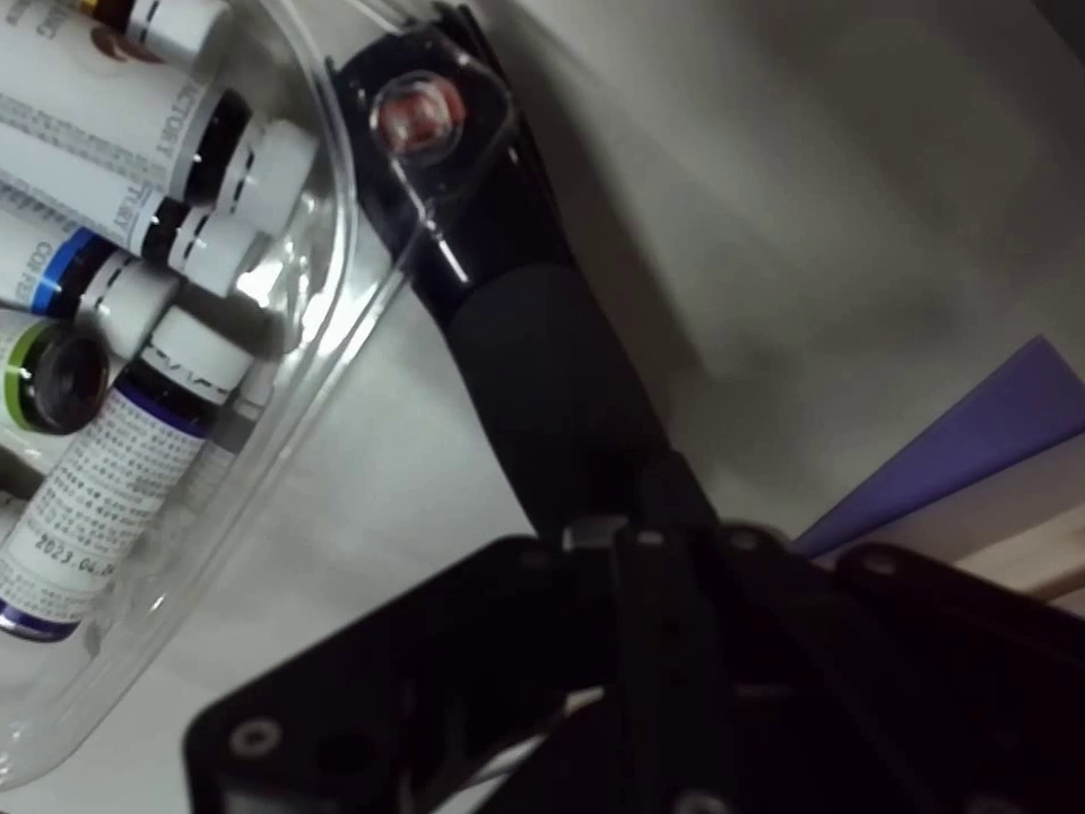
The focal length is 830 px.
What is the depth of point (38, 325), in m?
0.171
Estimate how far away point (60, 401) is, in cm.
17.4
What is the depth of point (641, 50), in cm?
18.8
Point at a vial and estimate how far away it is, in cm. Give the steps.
Position in the image: (123, 465)
Edges: (8, 632), (214, 331)
Size in the image = √((214 − 8)² + (632 − 331)²) = 365 px
True size ≈ 8.0 cm
Distance from the camera = focal length × true size ÷ size in the image = 830 × 8.0 ÷ 365 = 18.2 cm
